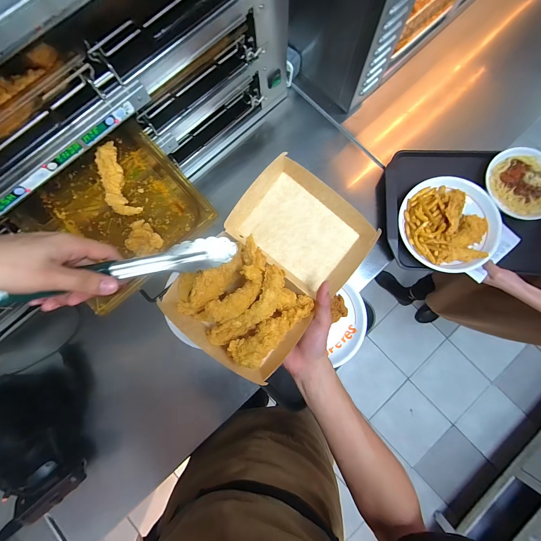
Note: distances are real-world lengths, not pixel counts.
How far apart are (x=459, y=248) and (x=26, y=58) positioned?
2.622 feet

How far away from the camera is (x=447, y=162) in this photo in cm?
60.2

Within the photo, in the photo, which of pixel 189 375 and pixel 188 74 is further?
pixel 189 375

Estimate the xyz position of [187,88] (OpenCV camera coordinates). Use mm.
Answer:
(-162, -352, 508)

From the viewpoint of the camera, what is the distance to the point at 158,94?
450 mm

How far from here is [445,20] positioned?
684 millimetres

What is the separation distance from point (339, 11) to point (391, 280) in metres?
1.134

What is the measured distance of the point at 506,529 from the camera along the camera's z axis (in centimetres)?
111.1

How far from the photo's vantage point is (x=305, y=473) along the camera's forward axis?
481 millimetres

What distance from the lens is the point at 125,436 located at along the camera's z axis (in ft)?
1.961

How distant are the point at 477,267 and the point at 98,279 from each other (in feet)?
2.327

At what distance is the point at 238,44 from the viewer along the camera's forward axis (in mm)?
513

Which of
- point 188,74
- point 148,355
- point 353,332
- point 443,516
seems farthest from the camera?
point 443,516

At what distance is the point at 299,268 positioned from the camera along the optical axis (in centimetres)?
39.6

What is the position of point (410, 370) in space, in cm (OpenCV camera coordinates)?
(71.7, 51.3, 133.9)

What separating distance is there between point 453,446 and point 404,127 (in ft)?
5.645

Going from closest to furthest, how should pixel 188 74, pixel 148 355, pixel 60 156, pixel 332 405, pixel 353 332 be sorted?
1. pixel 332 405
2. pixel 60 156
3. pixel 188 74
4. pixel 353 332
5. pixel 148 355

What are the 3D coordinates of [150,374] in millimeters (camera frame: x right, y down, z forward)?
(-290, 250, 632)

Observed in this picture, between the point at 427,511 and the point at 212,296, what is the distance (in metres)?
1.613

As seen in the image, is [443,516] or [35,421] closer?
[35,421]

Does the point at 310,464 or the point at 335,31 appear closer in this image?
the point at 310,464

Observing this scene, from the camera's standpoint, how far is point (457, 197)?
0.575 meters

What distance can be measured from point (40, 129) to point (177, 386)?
1.825 feet
